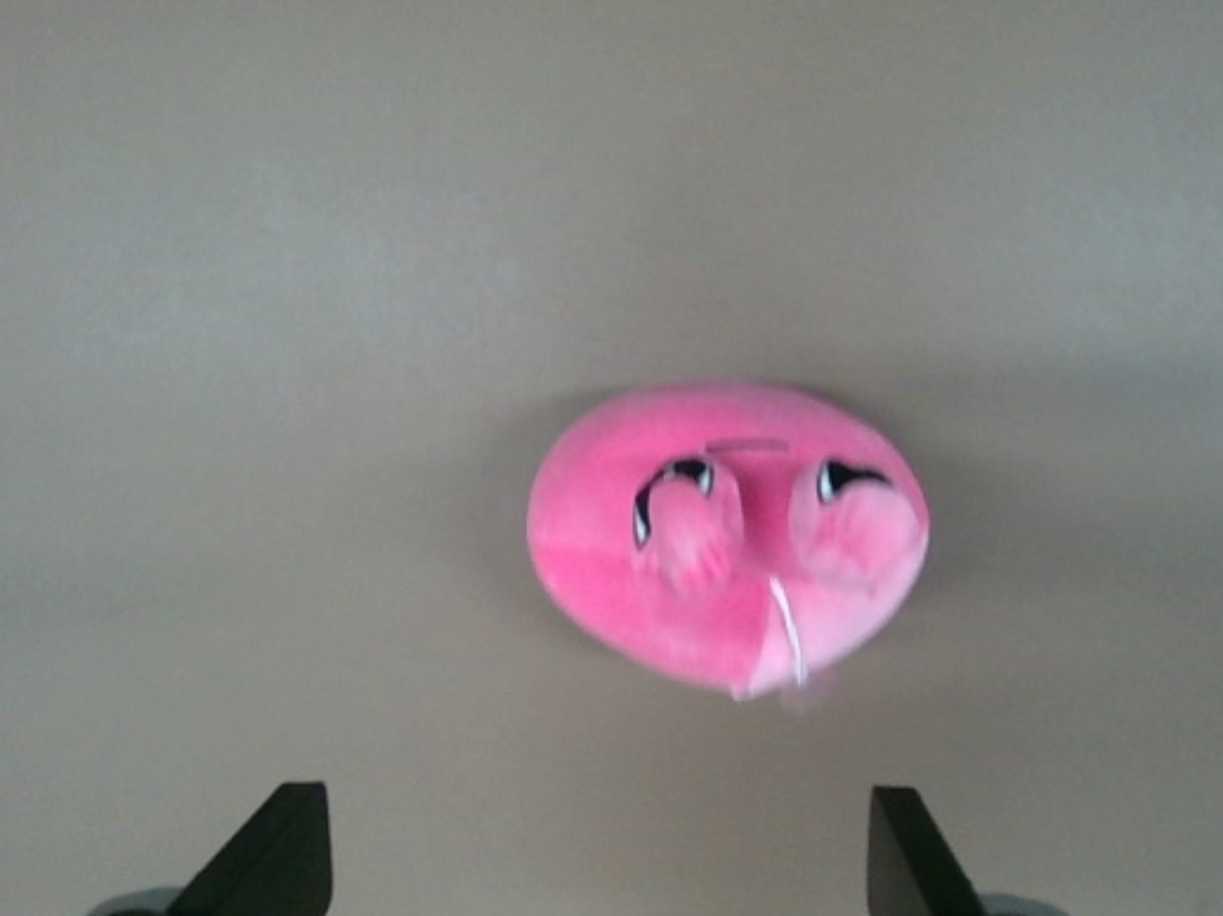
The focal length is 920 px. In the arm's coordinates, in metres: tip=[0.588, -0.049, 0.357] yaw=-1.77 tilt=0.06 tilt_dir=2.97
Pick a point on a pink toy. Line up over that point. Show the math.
Pink toy: at (726, 539)
Where the gripper would land: (631, 569)
Offset right in the image ≈ 0.036 m
Offset up in the image ≈ 0.019 m
Image right, in the arm's axes = (cos(yaw), sin(yaw)) = (cos(-1.77), sin(-1.77)) = (-0.198, -0.980)
Image up, in the arm's axes = (-sin(yaw), cos(yaw)) = (0.980, -0.198)
Move = offset right × image right + offset up × image up = 0.036 × (-0.198, -0.980) + 0.019 × (0.980, -0.198) = (0.011, -0.039) m
New position = tip + move = (0.588, -0.049) + (0.011, -0.039) = (0.599, -0.088) m
Distance to move = √(0.011² + (-0.039)²) = 0.041 m
Lined up already (within 0.02 m)? 0.041 ≥ 0.02, so no
